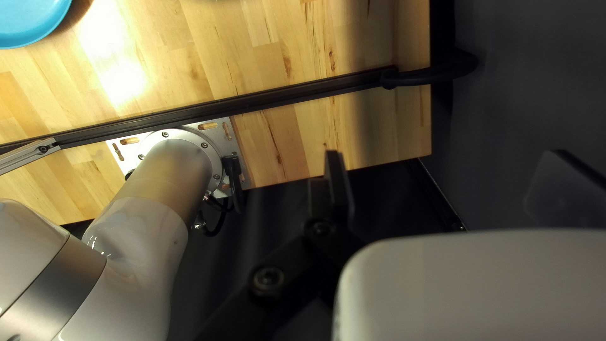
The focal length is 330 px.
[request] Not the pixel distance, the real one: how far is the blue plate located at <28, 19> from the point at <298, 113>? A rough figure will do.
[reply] 35 cm
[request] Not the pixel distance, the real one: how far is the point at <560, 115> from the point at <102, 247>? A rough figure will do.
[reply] 48 cm
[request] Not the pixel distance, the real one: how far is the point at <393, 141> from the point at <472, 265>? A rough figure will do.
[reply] 45 cm
